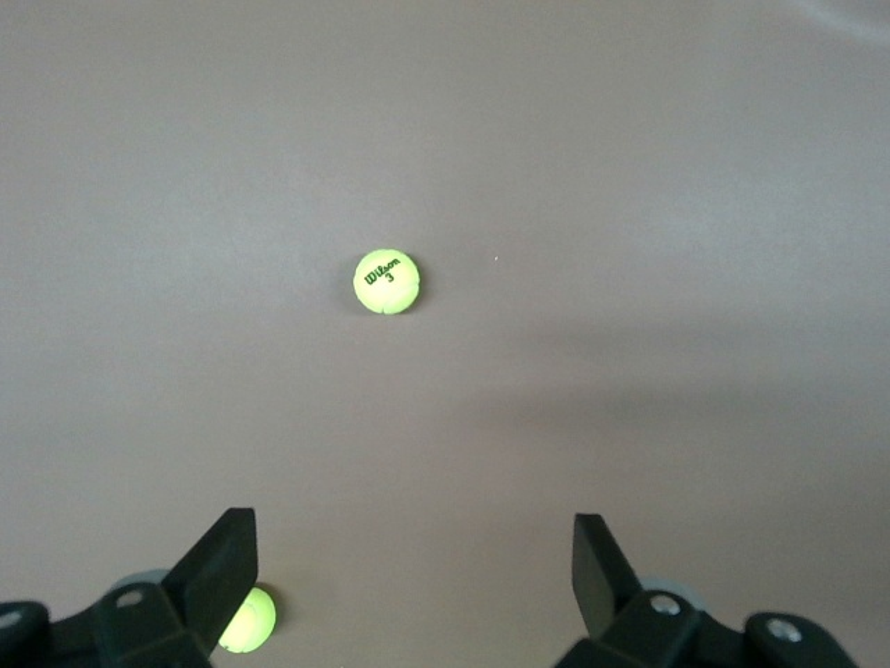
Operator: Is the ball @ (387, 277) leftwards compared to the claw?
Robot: Yes
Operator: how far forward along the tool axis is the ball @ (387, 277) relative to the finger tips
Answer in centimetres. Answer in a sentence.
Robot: The remaining forward travel before the fingers are even with the ball @ (387, 277) is 39.3 centimetres.
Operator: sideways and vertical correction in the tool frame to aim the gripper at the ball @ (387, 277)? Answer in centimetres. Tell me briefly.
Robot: Move 5.3 centimetres to the left and 9.1 centimetres up.
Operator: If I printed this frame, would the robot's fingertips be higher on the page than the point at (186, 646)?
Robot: Yes.
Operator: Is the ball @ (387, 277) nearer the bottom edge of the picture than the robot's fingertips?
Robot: No.
